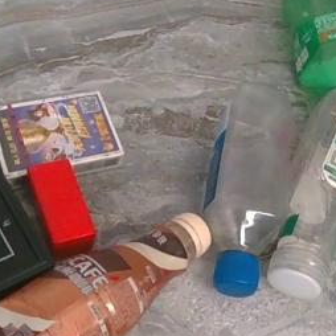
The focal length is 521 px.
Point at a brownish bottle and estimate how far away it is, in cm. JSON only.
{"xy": [85, 314], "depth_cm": 28.8}
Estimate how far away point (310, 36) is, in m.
0.44
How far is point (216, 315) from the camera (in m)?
0.37
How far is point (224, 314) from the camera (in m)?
0.37
